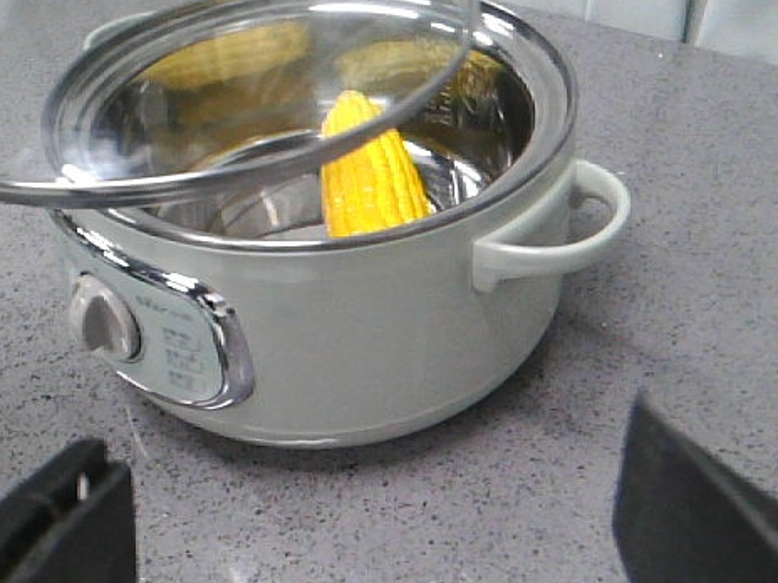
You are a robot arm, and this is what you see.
Sliding the corn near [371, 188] over to the pot near [267, 330] would move it in the image in this vertical direction: down.
In image coordinates, the pot near [267, 330] lies on the following side of the gripper: left.
